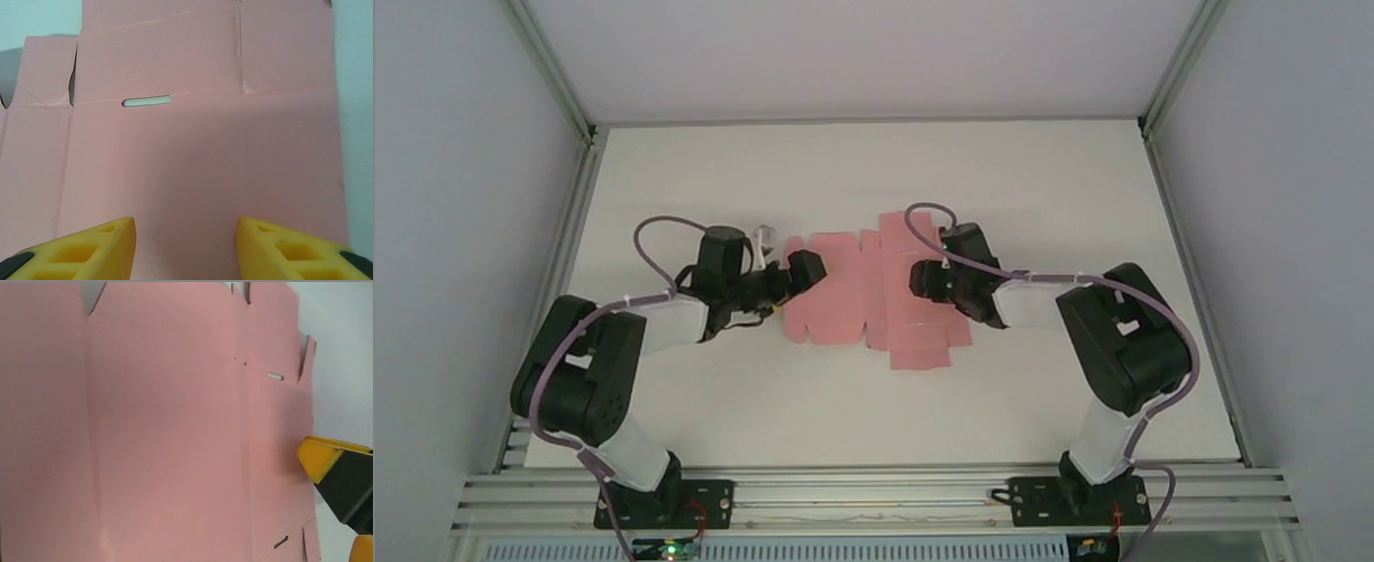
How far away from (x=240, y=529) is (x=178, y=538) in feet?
0.218

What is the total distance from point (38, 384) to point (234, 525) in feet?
0.511

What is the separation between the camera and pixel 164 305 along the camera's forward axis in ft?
0.551

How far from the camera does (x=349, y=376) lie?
47.3cm

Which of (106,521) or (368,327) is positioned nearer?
(106,521)

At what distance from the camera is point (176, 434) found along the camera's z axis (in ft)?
0.552

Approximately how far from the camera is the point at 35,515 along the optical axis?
10.6 centimetres

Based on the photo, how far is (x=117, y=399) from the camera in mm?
141

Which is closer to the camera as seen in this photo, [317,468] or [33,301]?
[33,301]

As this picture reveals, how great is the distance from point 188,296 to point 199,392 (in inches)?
2.27

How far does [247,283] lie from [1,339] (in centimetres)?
19.5

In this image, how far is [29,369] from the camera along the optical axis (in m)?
0.110

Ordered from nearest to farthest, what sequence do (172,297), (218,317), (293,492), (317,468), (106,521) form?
1. (106,521)
2. (172,297)
3. (218,317)
4. (317,468)
5. (293,492)

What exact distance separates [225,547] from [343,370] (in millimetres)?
369

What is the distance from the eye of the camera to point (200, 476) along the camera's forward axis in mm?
182

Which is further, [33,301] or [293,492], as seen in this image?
[293,492]

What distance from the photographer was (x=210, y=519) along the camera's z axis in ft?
0.615

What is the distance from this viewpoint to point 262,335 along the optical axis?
251mm

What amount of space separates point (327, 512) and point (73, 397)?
35.3 centimetres

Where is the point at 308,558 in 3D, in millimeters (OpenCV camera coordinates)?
(131, 146, 304)

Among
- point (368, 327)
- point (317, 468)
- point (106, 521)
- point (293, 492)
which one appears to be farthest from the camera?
point (368, 327)

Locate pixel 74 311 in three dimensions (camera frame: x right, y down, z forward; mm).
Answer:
(-46, -45, 126)

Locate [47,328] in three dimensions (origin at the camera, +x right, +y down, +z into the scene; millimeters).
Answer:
(-53, -35, 117)
